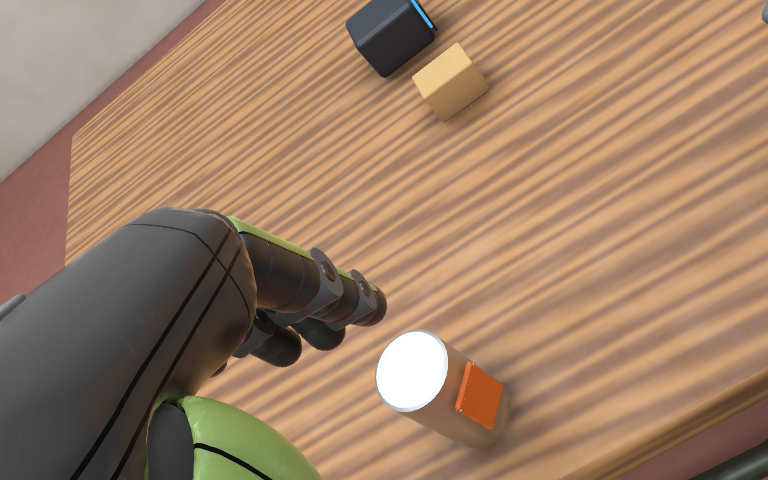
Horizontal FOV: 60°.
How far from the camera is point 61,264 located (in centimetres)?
291.2

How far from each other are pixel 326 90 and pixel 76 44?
2.898 m

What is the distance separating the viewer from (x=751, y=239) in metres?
0.535

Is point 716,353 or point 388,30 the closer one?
point 716,353

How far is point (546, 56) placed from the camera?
29.68 inches

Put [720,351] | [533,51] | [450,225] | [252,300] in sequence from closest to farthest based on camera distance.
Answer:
1. [252,300]
2. [720,351]
3. [450,225]
4. [533,51]

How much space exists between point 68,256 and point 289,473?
3.921ft

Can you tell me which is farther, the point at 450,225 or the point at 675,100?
the point at 450,225

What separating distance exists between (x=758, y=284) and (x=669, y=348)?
0.270ft

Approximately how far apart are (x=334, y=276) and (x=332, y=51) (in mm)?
873

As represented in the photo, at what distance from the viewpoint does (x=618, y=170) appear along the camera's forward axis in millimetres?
633

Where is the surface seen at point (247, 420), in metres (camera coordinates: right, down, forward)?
(-0.021, 0.028, 0.102)

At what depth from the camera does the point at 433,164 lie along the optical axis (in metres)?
0.774

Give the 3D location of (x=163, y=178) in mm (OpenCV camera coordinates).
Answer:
(-366, -102, 1110)

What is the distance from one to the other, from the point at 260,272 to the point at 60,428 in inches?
2.99

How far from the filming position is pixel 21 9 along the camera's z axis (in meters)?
3.162

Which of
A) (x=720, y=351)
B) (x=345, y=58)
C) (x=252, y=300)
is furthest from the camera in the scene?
(x=345, y=58)

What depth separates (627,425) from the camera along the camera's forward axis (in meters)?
0.521

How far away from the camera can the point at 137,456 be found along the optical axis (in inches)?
3.33

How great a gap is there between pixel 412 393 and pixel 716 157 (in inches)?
13.30

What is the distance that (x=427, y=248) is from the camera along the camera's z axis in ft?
2.360

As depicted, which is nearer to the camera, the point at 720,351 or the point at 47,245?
the point at 720,351

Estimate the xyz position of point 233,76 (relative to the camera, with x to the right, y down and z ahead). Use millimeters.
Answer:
(-256, -279, 1140)
